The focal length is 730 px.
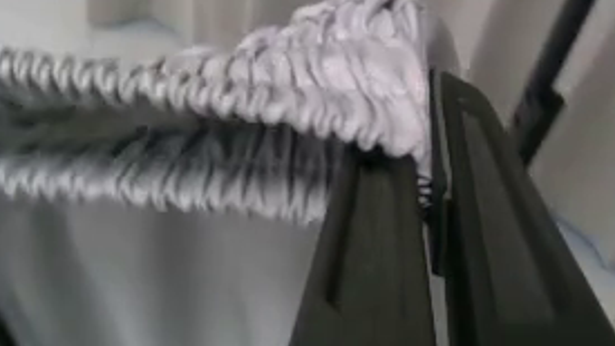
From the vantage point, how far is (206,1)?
1.532 m

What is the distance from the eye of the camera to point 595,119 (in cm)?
121.6

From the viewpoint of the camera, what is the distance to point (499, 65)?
1232 millimetres

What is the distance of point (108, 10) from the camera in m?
1.648
